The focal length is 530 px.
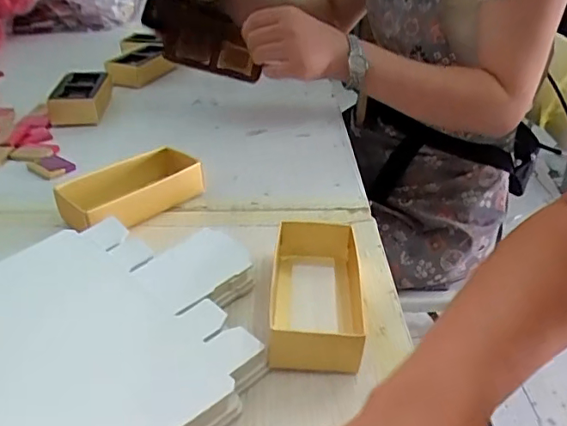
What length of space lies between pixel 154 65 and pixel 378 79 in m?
0.35

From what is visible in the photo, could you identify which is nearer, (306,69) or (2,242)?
(2,242)

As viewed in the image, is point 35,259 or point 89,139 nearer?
point 35,259

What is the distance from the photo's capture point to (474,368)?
22.1 centimetres

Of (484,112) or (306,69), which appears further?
(484,112)

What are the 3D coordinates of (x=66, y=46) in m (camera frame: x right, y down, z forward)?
(-0.421, -0.323, 1.024)

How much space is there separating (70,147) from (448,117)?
464mm

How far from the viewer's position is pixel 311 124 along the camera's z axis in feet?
2.05

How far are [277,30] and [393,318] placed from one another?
34.6 cm

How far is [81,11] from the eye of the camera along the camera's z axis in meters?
1.06

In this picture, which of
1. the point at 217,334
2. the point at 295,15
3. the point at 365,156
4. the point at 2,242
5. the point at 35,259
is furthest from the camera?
the point at 365,156

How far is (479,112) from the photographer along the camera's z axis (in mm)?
639

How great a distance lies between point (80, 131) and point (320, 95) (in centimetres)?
32.3

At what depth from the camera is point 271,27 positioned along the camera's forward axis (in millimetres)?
565

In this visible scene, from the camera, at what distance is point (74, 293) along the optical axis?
33.6 centimetres

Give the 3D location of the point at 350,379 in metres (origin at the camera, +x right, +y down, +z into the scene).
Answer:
(0.039, 0.097, 0.308)

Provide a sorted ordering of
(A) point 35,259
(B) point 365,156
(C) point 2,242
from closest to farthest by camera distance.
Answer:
(A) point 35,259, (C) point 2,242, (B) point 365,156

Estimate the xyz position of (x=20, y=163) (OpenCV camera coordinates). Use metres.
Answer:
(-0.268, -0.050, 0.537)

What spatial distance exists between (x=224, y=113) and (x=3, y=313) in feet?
1.41

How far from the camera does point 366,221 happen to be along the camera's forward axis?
45.4 centimetres

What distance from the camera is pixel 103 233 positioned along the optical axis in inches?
15.19

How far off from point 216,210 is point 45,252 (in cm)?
14.7

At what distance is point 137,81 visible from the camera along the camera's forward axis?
747 mm
